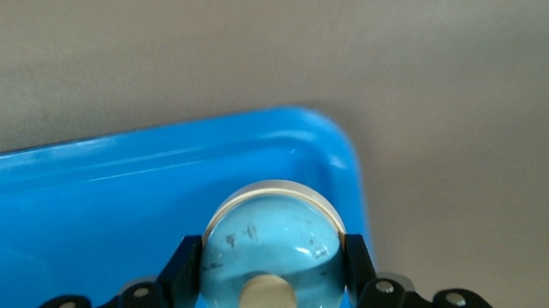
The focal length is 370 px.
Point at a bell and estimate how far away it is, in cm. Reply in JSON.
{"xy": [272, 269], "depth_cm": 13.0}
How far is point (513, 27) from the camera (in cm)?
21.2
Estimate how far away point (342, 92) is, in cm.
20.9
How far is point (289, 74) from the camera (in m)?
0.206
